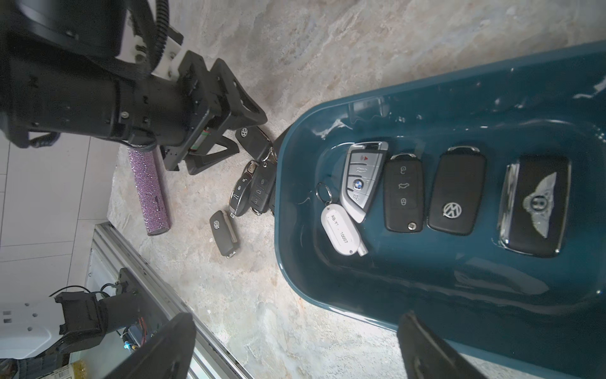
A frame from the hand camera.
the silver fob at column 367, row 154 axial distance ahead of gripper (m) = 0.15
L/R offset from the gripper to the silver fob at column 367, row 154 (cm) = 7 right
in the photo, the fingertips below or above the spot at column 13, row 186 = below
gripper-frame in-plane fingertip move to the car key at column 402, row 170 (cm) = 10 right, 2 up
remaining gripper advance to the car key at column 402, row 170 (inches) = 5
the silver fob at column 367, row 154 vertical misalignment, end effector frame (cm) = 3 up
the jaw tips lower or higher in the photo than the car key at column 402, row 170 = lower
